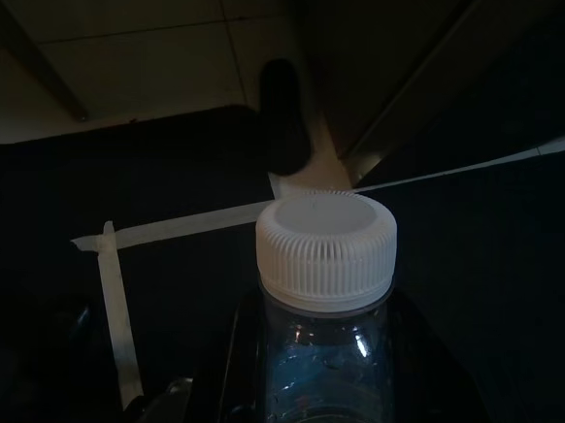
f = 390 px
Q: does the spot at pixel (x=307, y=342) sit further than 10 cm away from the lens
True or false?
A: False
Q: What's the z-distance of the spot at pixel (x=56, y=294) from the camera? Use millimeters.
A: 537 mm
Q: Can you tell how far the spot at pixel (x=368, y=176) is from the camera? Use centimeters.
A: 53.2 cm
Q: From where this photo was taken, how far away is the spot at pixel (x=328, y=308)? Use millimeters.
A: 72 mm
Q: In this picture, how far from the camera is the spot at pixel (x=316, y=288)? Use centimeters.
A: 7.0 cm
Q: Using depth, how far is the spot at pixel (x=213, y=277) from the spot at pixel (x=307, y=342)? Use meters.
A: 0.502 m
